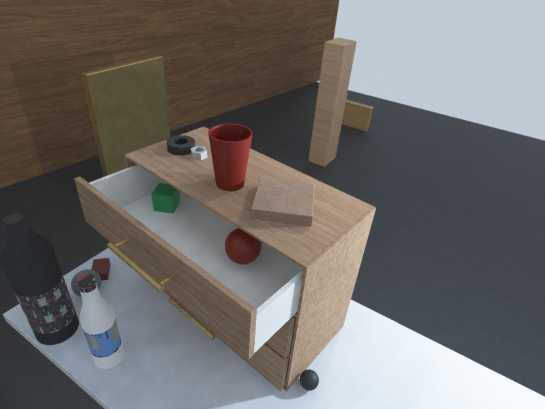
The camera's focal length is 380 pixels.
(1) Q: distance between the cup at (229, 155) and the block at (101, 268) (m)?
Solution: I'd say 0.541 meters.
(2) Compute the depth of the ball at (308, 380) in camera coordinates. I need it in m.
Solution: About 0.761 meters.
(3) So how far is the point at (475, 333) from the ball at (308, 380) (m)?
Solution: The distance is about 1.617 meters.
